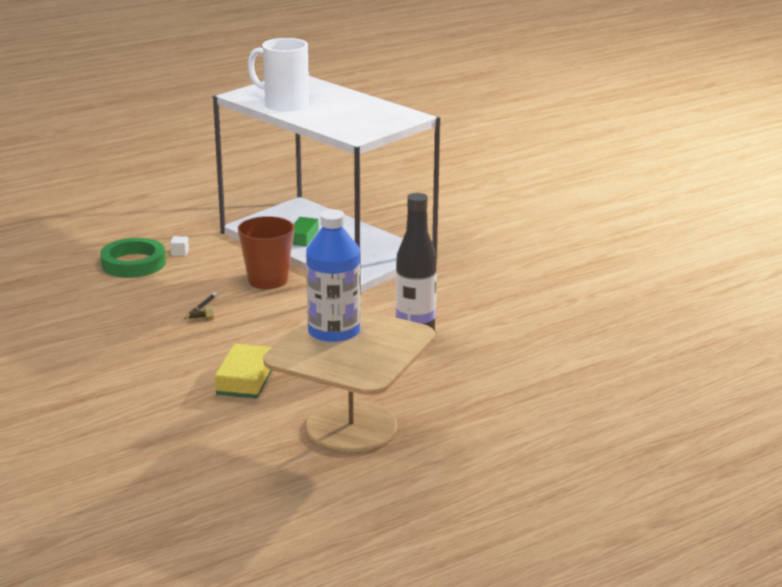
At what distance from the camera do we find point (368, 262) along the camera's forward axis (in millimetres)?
2214

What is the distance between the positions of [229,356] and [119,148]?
95.8 centimetres

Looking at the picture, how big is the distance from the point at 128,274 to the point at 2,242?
0.278 m

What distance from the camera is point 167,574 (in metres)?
1.517

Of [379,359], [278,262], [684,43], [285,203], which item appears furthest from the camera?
[684,43]

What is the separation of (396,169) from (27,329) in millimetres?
868

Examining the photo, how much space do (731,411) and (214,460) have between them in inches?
27.83

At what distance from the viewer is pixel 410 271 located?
1932mm

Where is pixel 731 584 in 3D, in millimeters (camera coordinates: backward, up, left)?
(-1508, -329, -385)

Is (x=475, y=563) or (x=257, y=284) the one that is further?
(x=257, y=284)

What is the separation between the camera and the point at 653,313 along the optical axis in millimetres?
2089

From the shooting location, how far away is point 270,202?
97.24 inches

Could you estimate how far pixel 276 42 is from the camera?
2178 mm

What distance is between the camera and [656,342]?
2.007 metres

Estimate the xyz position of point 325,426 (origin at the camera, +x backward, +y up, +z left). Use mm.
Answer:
(-1778, -178, 87)

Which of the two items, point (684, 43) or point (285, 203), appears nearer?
point (285, 203)

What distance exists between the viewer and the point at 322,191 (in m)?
2.517

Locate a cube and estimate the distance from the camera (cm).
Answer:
[179,246], 225.4 cm
